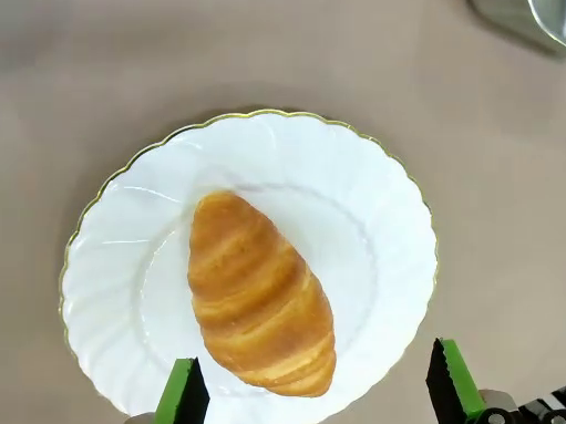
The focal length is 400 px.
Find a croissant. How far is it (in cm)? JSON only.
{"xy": [258, 293], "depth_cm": 18.5}
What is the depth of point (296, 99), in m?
0.19
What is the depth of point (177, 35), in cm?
15.8
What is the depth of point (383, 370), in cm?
27.6
